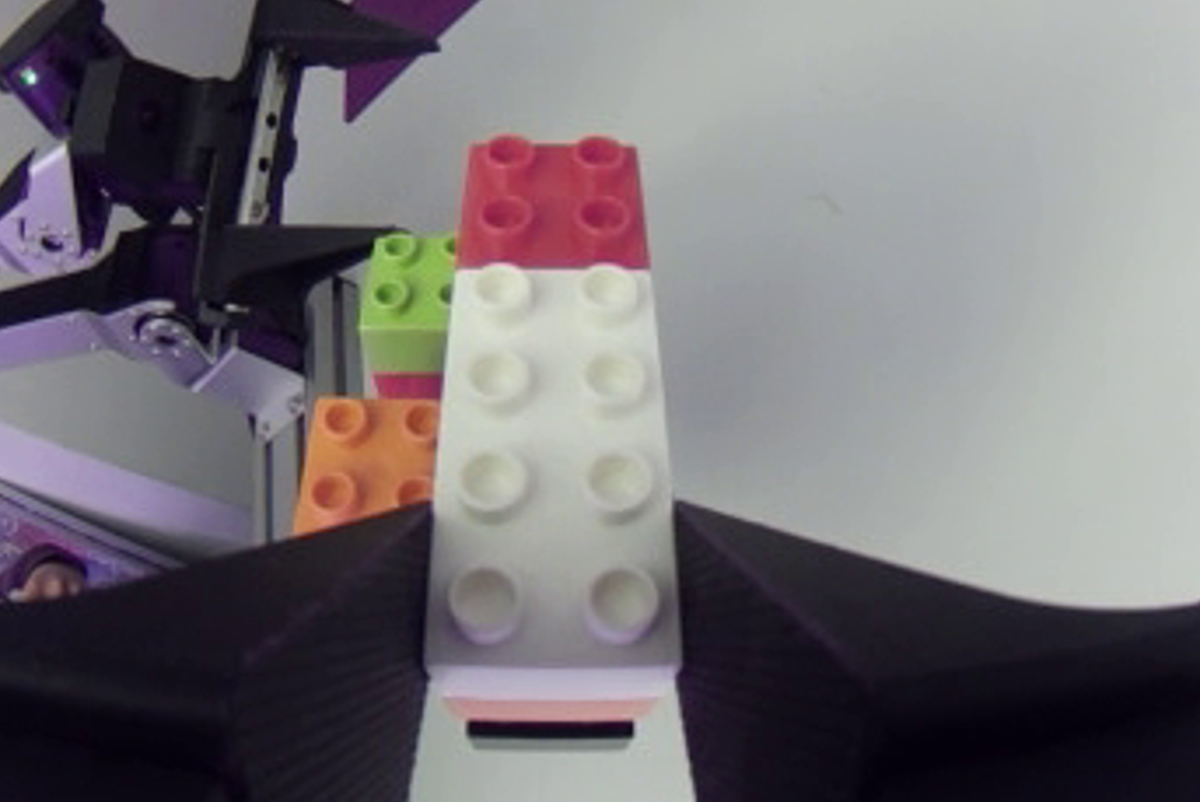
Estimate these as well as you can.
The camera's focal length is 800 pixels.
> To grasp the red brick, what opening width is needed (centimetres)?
3.1 cm
